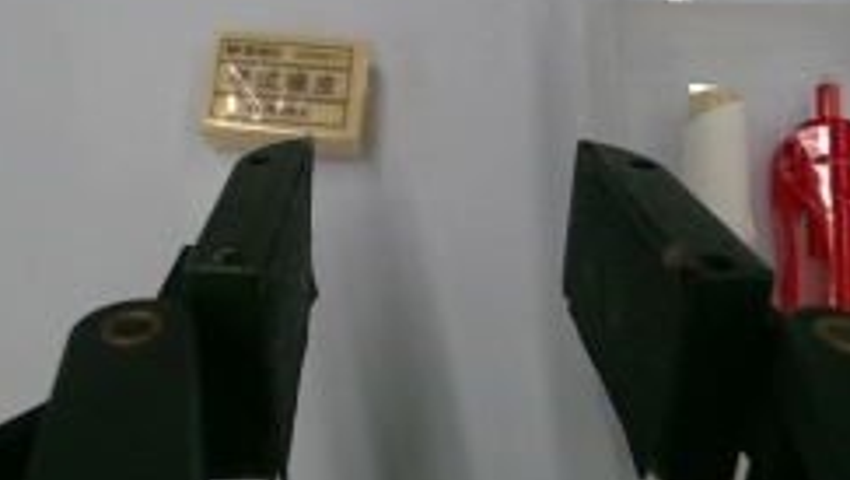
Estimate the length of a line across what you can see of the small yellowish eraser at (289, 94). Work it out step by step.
Actual size ≈ 3.1 cm
Edge pixels: (210, 89), (363, 99)
Apparent size = √((363 − 210)² + (99 − 89)²) = 153 px
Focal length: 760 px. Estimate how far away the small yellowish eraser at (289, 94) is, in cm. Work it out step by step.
Depth = focal length × actual size ÷ apparent size = 760 × 3.1 ÷ 153 = 15.4 cm
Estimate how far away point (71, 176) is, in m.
0.162
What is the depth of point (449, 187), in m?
0.159
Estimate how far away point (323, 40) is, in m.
0.157
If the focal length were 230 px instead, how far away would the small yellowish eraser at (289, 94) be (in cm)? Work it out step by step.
Depth = focal length × actual size ÷ apparent size = 230 × 3.1 ÷ 153 = 4.7 cm
